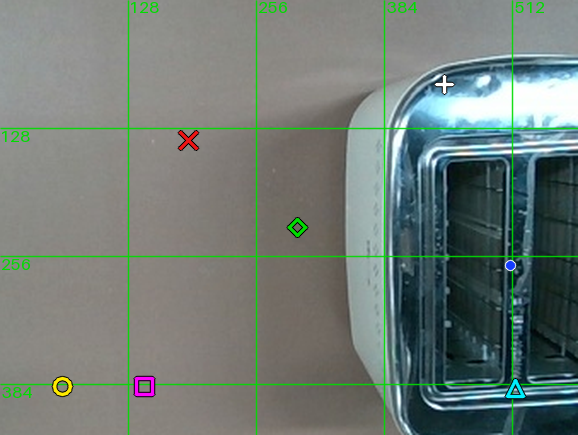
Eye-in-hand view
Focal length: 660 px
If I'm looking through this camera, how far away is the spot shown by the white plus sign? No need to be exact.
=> about 39 centimetres
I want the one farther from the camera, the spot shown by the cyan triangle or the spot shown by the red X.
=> the spot shown by the red X
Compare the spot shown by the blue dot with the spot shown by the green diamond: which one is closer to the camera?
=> the spot shown by the blue dot
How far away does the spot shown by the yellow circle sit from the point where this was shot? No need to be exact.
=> about 57 centimetres
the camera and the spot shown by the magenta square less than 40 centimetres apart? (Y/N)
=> N
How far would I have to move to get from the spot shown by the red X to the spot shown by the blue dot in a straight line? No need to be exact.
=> about 28 centimetres
